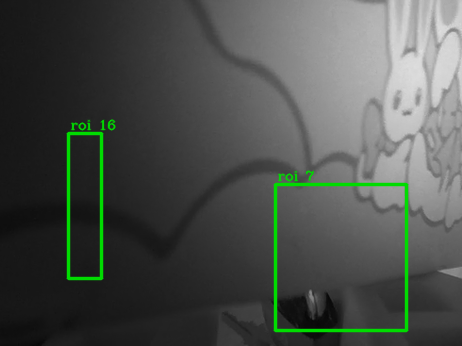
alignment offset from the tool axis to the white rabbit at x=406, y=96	right 2 centimetres, up 5 centimetres
